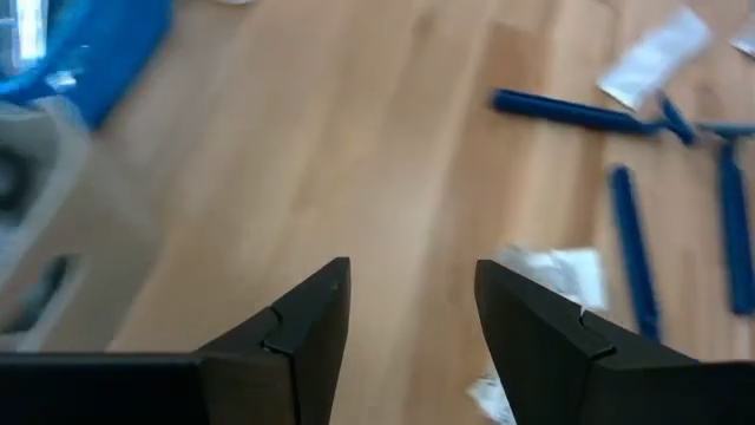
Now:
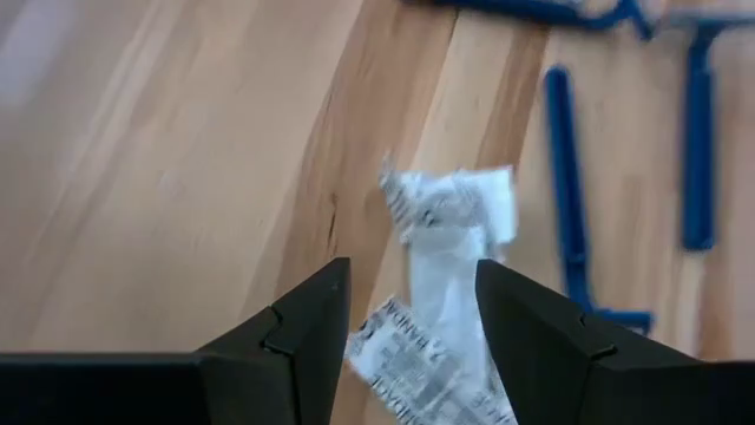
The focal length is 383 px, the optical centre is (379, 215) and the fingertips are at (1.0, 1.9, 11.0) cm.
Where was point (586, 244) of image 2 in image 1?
[656, 309]
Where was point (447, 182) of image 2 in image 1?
[545, 258]
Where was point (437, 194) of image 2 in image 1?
[537, 267]
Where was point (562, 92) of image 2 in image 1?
[625, 186]
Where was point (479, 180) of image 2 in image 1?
[570, 257]
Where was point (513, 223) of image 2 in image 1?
[602, 295]
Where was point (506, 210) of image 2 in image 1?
[594, 282]
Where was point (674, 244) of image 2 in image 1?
[725, 309]
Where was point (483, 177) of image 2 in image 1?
[572, 255]
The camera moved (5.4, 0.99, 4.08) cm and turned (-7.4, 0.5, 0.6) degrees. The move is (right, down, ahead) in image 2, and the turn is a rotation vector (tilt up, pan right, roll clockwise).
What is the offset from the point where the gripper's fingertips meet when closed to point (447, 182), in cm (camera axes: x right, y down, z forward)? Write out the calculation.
Same point in image 1: (545, 258)
Lens distortion: small
Without the rotation = (545, 258) rotated by (7.4, -0.5, -0.6) degrees = (540, 207)
Parallax in x = 540 - 447 = 93 px
Pixels from centre = 540 - 379 = 161 px
Depth = (focal length * move right - pixels from centre * move ahead) / parallax = (383 * 5.4 - 161 * 4.08) / 93 = (2068.2 - 656.88) / 93 = 1411.32 / 93 = 15.2 cm
Right of the camera = (x - centre x) * depth / focal length = (447 - 379) * 15.2 / 383 = 2.7 cm
Down from the camera = (y - centre y) * depth / focal length = (182 - 215) * 15.2 / 383 = -1.3 cm
Offset = (right, down, depth) - fingertips = (2.7, -1.3, 15.2) - (1.0, 1.9, 11.0) = (1.7, -3.2, 4.2) cm
Between the fingers? no
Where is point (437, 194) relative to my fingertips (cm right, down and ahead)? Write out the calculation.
Same point in image 1: (537, 267)
Lens distortion: small
Without the rotation = (537, 267) rotated by (7.4, -0.5, -0.6) degrees = (532, 216)
Parallax in x = 532 - 437 = 95 px
Pixels from centre = 532 - 379 = 153 px
Depth = (focal length * move right - pixels from centre * move ahead) / parallax = (383 * 5.4 - 153 * 4.08) / 95 = (2068.2 - 624.24) / 95 = 1443.96 / 95 = 15.2 cm
Right of the camera = (x - centre x) * depth / focal length = (437 - 379) * 15.2 / 383 = 2.3 cm
Down from the camera = (y - centre y) * depth / focal length = (194 - 215) * 15.2 / 383 = -0.8 cm
Offset = (right, down, depth) - fingertips = (2.3, -0.8, 15.2) - (1.0, 1.9, 11.0) = (1.3, -2.7, 4.2) cm
Between the fingers? no
